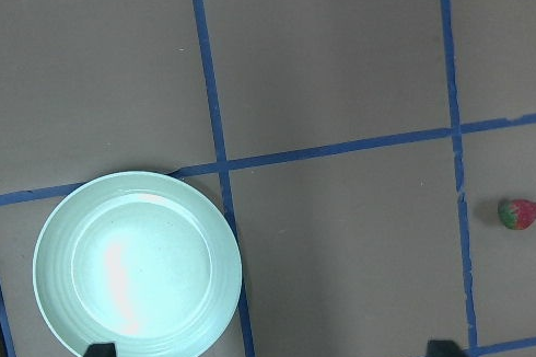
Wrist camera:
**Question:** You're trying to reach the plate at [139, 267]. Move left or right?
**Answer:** For the plate at [139, 267], it's left.

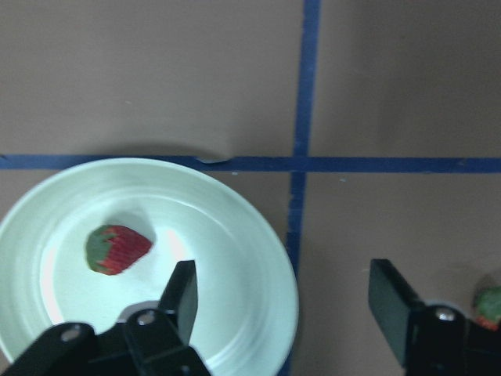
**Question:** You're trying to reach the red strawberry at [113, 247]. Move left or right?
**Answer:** For the red strawberry at [113, 247], it's left.

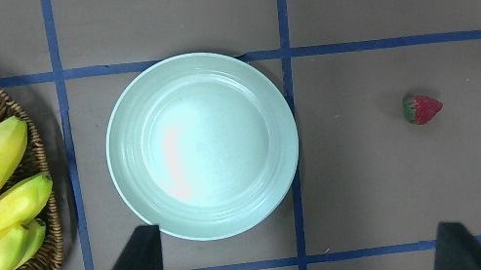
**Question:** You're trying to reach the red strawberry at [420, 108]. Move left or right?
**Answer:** For the red strawberry at [420, 108], it's right.

